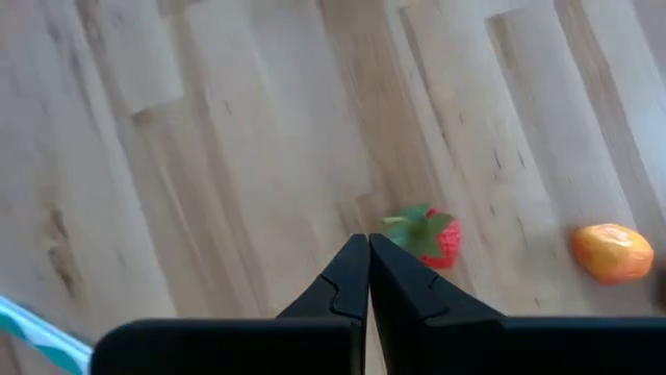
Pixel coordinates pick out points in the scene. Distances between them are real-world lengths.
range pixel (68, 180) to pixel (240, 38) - 12.8 cm.
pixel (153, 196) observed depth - 19.0 cm.
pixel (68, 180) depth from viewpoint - 18.9 cm.
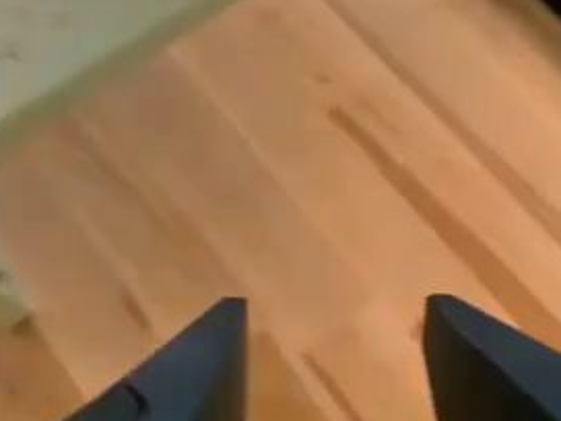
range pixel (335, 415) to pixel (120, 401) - 24.8 cm.
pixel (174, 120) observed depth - 34.7 cm.
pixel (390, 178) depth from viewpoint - 33.8 cm.
